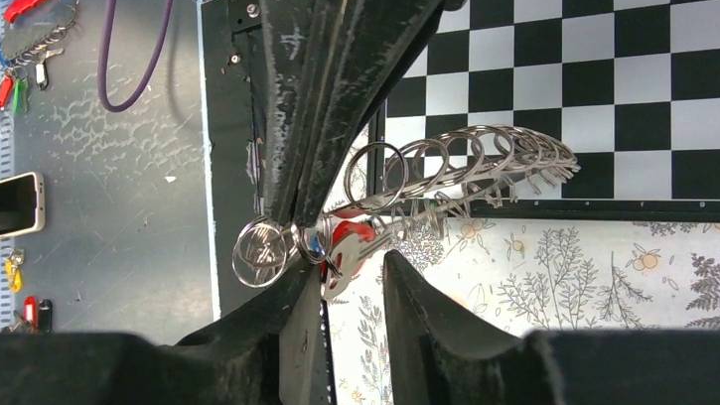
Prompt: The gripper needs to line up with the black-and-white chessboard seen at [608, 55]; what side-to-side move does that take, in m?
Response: Right 0.192 metres

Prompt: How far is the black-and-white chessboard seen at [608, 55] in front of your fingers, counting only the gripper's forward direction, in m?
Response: 0.211 metres

